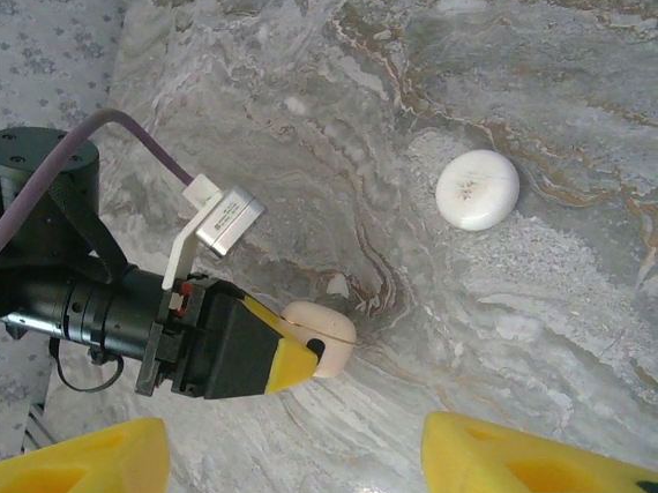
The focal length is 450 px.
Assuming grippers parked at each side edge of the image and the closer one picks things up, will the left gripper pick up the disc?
No.

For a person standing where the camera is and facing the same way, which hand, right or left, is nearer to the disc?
Right.

